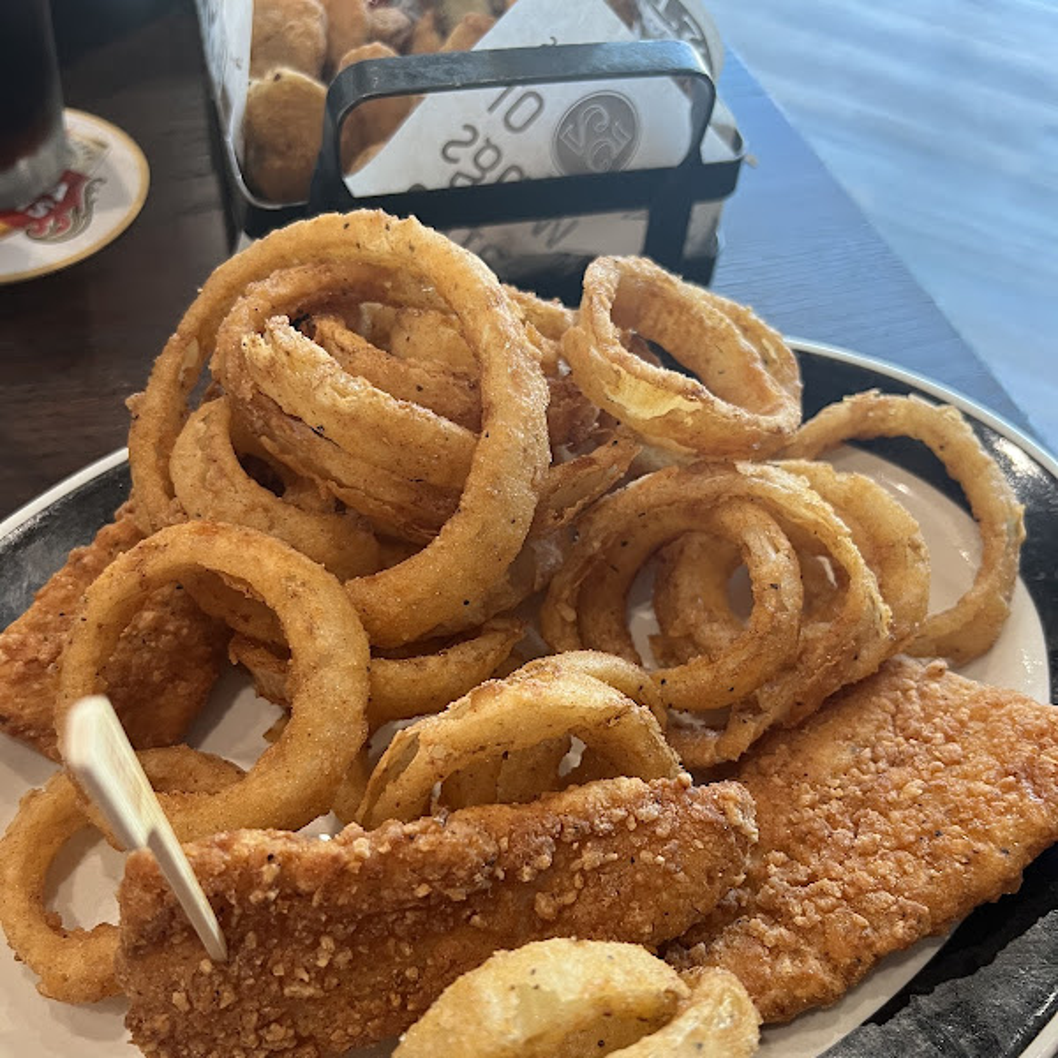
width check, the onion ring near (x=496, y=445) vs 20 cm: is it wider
nope
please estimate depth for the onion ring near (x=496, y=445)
approx. 37.4 cm
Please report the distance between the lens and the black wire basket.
approx. 53.5 cm
